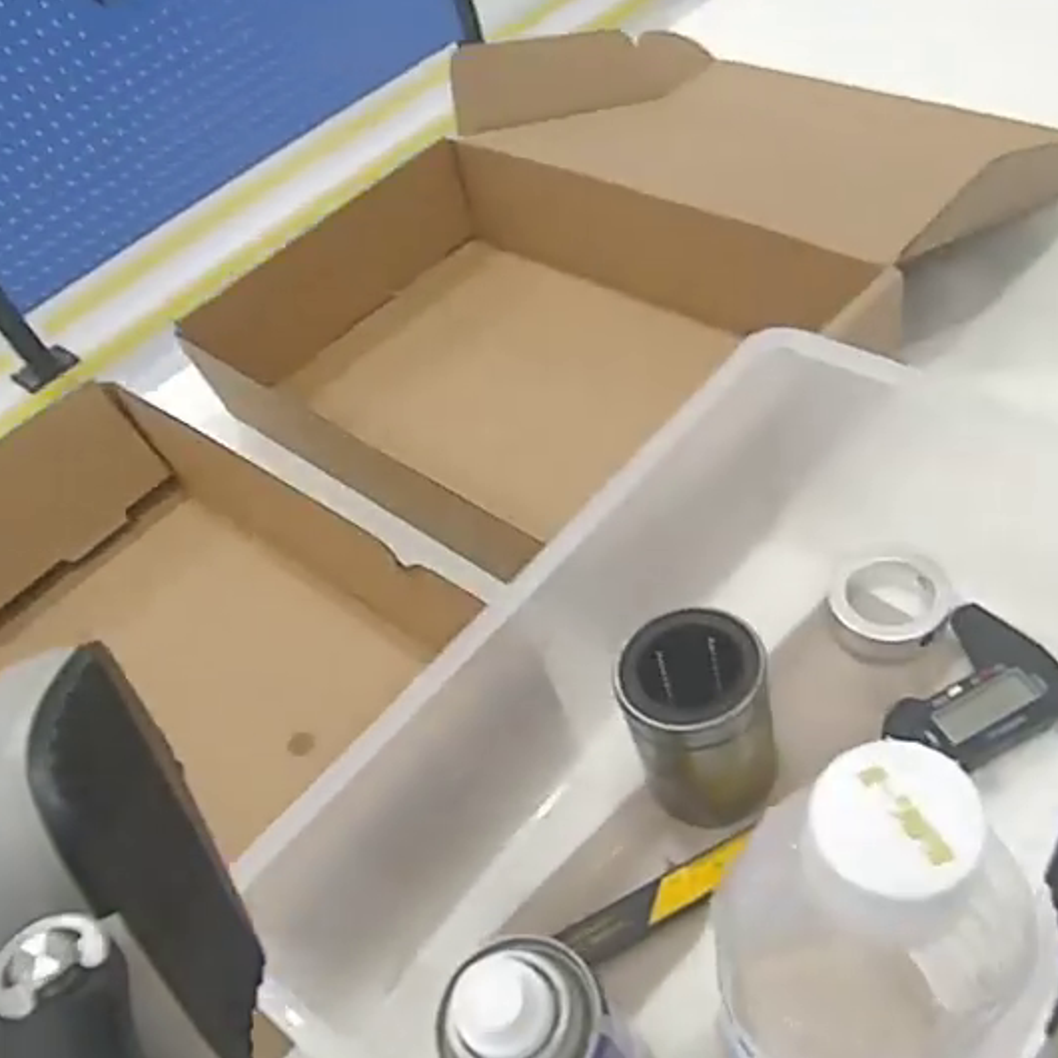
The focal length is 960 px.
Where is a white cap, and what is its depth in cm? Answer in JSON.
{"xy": [500, 999], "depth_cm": 22.1}
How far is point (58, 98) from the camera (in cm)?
205.1
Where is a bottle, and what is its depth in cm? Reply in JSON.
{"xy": [871, 919], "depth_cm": 15.7}
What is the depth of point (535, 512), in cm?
47.1
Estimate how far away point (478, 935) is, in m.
0.350
